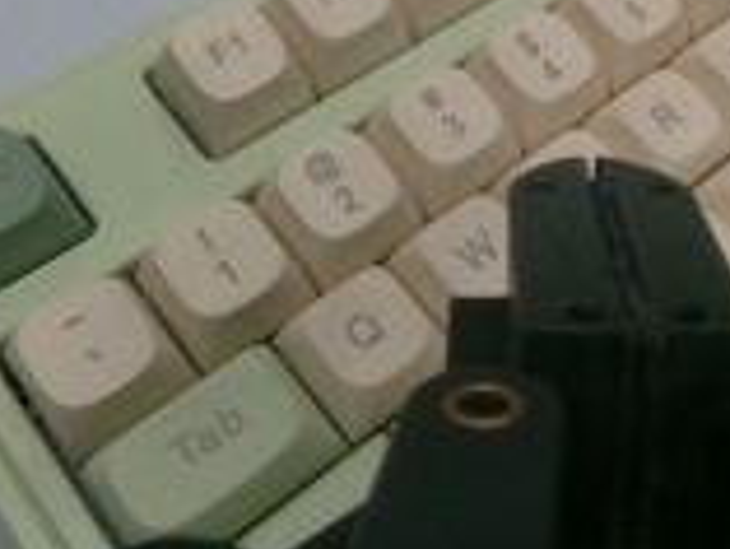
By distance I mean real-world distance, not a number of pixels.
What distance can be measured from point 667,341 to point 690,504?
0.041 feet

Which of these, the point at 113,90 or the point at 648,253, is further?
the point at 113,90

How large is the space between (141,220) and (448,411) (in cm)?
8.7

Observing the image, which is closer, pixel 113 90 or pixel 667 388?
pixel 667 388

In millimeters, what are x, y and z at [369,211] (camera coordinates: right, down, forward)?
(1, -9, 139)

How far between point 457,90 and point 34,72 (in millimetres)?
91

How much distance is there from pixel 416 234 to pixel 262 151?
1.06 inches

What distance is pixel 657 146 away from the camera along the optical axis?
0.476 ft

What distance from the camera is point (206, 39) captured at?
0.483ft

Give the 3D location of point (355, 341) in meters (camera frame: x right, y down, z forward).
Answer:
(-0.001, 0.008, 0.132)

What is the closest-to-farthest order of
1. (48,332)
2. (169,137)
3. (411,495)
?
(411,495) < (48,332) < (169,137)

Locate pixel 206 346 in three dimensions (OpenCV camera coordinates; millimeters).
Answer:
(-20, 9, 133)

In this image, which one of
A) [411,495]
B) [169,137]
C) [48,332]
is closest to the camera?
[411,495]

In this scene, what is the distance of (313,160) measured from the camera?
0.141 meters

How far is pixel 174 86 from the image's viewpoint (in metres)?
0.150

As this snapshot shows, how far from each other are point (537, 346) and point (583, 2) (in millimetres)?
97

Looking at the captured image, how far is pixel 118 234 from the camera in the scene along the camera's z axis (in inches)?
5.67

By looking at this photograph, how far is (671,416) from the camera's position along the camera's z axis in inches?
2.79

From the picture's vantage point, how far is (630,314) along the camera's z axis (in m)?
0.073

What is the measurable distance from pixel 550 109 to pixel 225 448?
0.219 feet

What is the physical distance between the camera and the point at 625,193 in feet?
0.283

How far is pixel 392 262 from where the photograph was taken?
0.460 feet

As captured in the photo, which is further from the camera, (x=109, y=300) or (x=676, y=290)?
(x=109, y=300)
